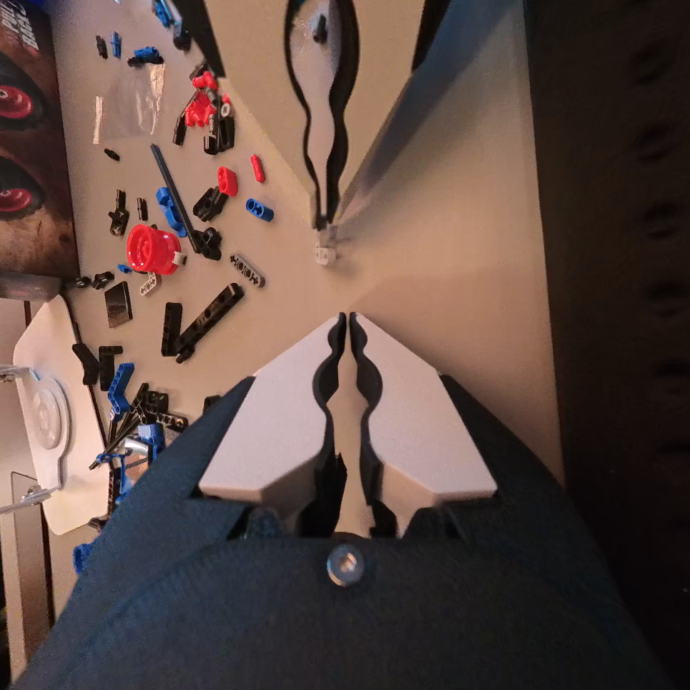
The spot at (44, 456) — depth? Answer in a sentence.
The camera is 13.3 inches from the spot at (44, 456).
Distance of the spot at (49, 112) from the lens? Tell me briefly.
Roughly 11.6 inches from the viewpoint.
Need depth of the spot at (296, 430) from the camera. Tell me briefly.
3.0 inches.
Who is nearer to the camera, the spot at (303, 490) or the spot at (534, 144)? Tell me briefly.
the spot at (303, 490)
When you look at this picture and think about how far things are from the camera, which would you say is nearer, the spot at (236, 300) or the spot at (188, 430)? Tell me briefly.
Closer: the spot at (188, 430)
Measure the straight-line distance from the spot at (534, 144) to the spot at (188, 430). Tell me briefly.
roughly 5.9 inches
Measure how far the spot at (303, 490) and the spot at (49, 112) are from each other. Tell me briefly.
Around 16.8 inches, point to point.
